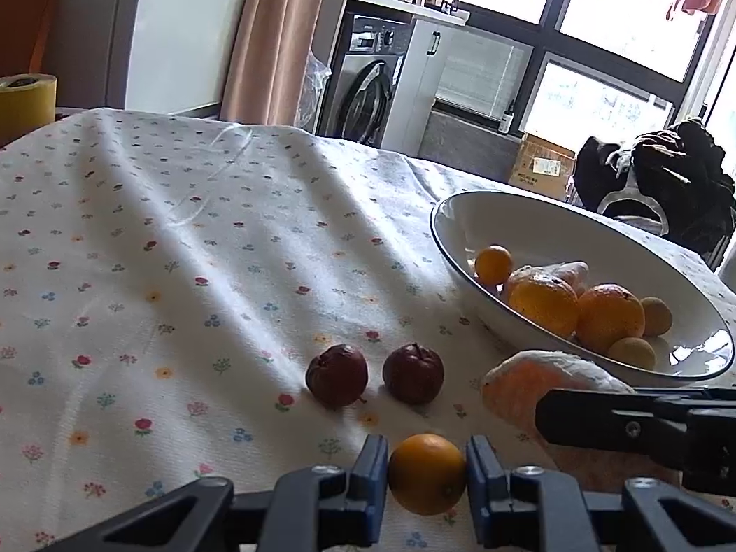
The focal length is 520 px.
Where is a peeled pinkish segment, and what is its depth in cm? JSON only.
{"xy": [526, 376], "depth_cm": 18.0}
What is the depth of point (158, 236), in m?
0.248
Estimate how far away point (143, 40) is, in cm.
73.6
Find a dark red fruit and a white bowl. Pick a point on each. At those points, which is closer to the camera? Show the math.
Dark red fruit: at (336, 373), depth ≈ 19.6 cm
White bowl: at (541, 231), depth ≈ 37.6 cm
Comparison: 19.6 < 37.6
Closer to the camera: dark red fruit
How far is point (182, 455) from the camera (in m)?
0.161
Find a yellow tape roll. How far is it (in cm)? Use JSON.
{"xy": [17, 105], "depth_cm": 31.0}
